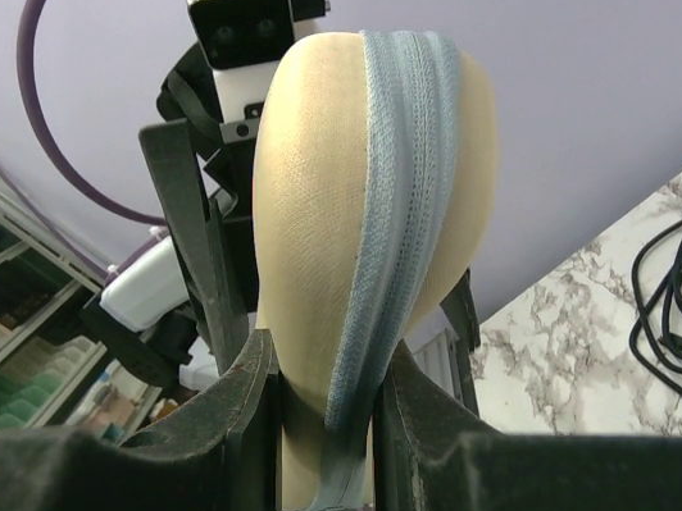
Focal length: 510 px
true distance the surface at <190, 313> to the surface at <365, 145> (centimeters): 51.0
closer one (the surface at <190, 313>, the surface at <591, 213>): surface at <190, 313>
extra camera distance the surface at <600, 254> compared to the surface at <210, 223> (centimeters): 43.2
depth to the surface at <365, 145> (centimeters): 7.9
